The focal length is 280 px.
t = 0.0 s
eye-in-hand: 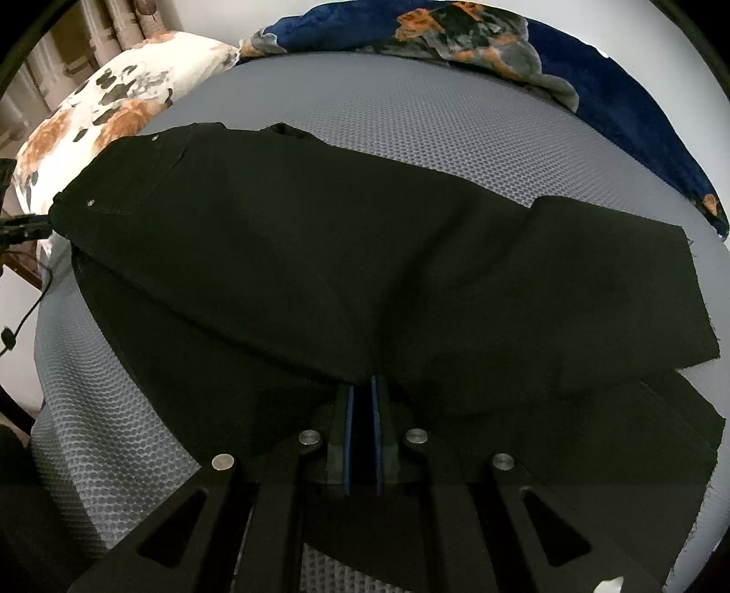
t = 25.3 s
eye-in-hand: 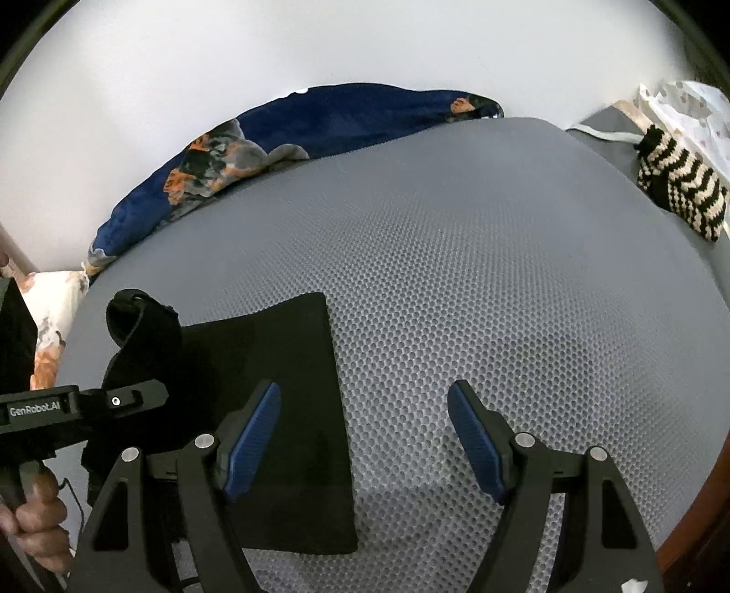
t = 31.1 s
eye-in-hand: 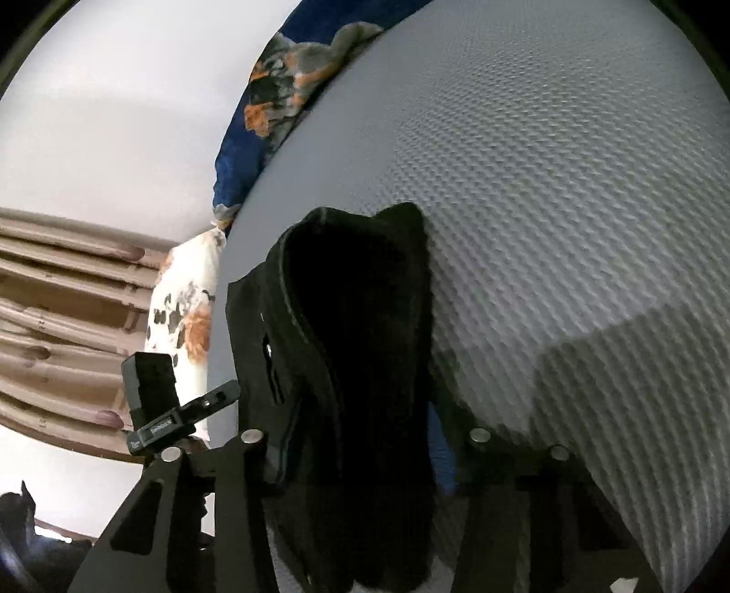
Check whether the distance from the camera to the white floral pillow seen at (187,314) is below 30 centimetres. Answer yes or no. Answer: No
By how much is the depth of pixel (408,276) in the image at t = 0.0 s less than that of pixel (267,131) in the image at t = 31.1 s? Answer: 26.2 centimetres
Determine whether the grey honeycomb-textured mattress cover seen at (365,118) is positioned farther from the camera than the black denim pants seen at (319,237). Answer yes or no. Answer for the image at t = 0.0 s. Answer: Yes
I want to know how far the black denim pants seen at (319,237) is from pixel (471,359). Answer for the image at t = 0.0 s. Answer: 10.4 centimetres
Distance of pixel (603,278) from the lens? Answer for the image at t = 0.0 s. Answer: 13.1 centimetres
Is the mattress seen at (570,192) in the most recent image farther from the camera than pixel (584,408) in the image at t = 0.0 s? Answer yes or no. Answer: No
